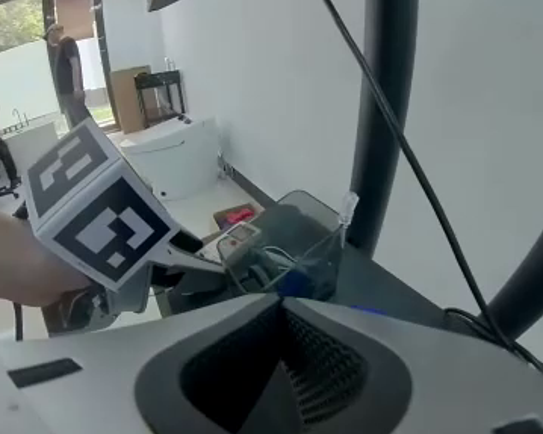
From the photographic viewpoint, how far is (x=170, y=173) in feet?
4.349

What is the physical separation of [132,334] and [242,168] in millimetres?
1361

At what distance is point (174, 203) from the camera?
1415mm

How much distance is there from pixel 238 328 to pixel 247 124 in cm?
118.4

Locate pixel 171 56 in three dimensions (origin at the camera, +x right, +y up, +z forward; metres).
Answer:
(-1.124, 1.702, 2.023)

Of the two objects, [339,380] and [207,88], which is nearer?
[339,380]

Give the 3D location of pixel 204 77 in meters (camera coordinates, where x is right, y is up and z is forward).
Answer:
(-0.489, 0.971, 1.411)

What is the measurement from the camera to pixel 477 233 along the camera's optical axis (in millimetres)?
409

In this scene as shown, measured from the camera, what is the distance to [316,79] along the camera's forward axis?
0.635m

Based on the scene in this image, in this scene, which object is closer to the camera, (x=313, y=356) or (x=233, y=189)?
(x=313, y=356)

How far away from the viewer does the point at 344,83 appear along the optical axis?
558 mm

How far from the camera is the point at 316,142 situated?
754 millimetres

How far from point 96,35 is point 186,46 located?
178.3cm

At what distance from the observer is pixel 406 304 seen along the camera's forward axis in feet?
0.718

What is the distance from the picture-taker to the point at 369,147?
0.704ft

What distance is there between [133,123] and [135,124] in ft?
0.092

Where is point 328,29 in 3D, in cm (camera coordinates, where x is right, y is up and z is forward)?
(16.0, 53.5, 51.1)

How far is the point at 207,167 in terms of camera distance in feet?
4.737

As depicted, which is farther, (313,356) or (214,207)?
(214,207)

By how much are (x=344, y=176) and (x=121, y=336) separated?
725mm

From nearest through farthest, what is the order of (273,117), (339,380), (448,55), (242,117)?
(339,380) → (448,55) → (273,117) → (242,117)

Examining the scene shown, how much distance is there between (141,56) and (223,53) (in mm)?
2161

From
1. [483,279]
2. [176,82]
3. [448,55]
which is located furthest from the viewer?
[176,82]
